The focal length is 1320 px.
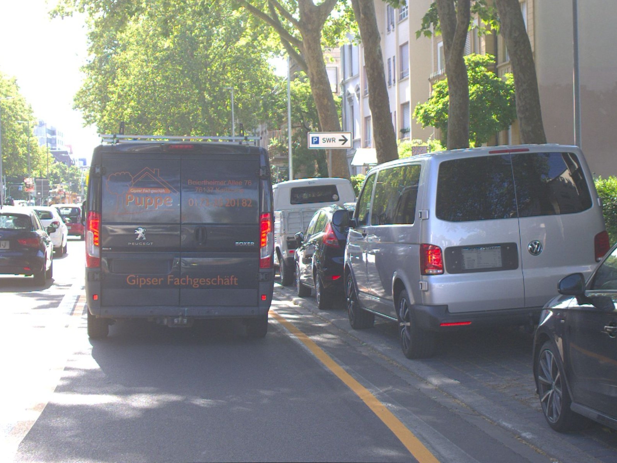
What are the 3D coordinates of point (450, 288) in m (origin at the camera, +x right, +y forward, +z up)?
(1.26, 11.80, -0.50)

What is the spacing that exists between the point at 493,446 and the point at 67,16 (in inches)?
1198

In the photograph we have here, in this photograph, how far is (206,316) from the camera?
13.6 m

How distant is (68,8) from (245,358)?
2556 centimetres

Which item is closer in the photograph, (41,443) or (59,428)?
(41,443)

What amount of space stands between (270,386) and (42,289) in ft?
39.8

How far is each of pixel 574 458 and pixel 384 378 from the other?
12.3 ft

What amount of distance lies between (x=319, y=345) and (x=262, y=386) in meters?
3.11

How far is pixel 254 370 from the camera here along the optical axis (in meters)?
12.1

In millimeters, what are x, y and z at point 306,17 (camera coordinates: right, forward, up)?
(-57, 36755, 5900)

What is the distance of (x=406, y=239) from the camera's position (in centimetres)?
1293

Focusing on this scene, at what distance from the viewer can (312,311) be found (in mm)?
18630

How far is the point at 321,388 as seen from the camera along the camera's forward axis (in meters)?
10.9

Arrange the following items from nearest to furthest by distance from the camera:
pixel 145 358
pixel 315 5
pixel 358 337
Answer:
pixel 145 358 → pixel 358 337 → pixel 315 5

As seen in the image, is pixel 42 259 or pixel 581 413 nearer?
pixel 581 413

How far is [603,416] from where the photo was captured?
7.91 meters

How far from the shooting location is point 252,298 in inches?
543

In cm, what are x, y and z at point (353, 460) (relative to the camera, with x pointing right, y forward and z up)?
(27, 802, -138)

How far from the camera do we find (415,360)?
12.6 meters

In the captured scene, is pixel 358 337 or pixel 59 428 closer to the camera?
pixel 59 428

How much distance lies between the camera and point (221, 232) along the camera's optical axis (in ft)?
44.9

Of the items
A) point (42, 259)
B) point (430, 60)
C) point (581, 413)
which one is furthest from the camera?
point (430, 60)

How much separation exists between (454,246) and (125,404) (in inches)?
135
